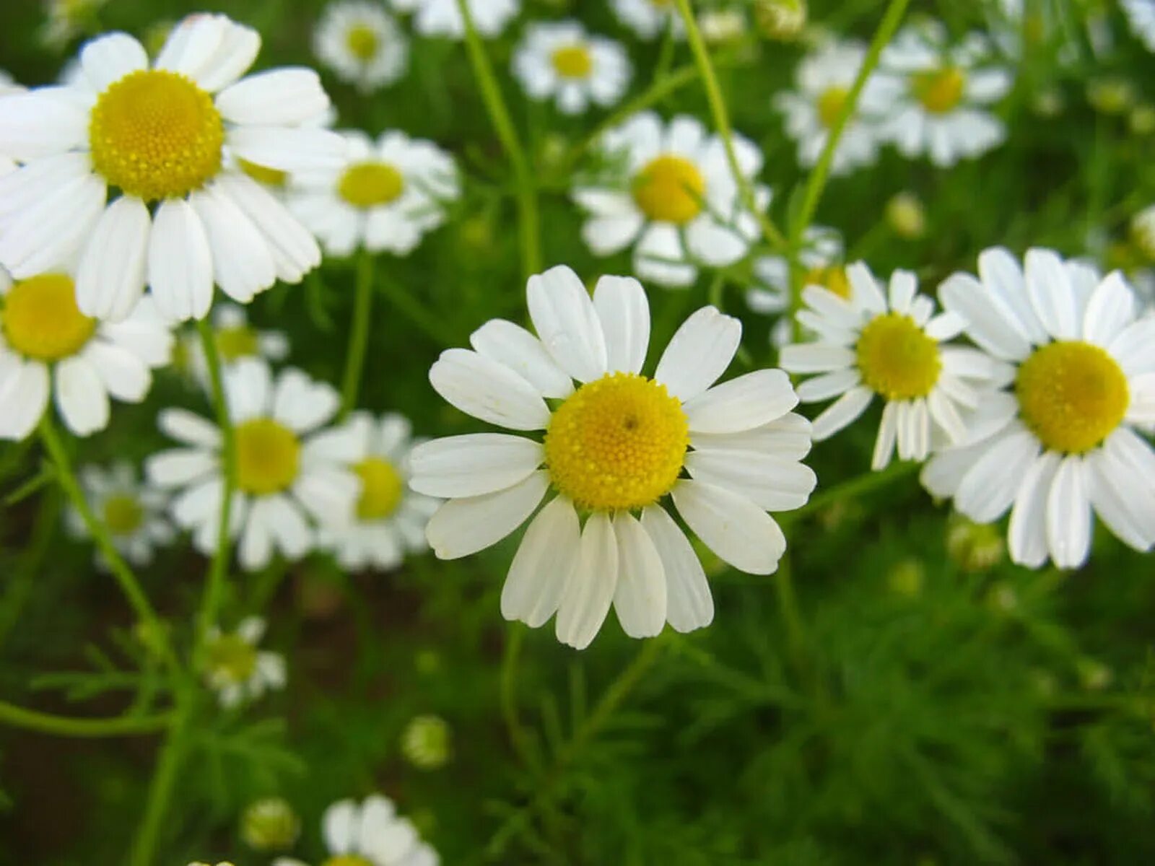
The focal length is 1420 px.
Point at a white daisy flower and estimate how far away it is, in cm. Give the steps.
Position in the image: (611, 461)
Edge pixels: (417, 447), (802, 502)
Span in pixels = √((802 − 417)² + (502 − 447)²) = 389 px
Physical span ≈ 2.1 cm
Depth = focal length × physical span ÷ span in pixels = 1420 × 2.1 ÷ 389 = 7.7 cm
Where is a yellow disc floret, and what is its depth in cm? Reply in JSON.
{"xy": [617, 442], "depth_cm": 7.5}
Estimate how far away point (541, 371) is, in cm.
7.9
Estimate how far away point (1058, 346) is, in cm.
8.9
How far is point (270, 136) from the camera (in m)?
0.085
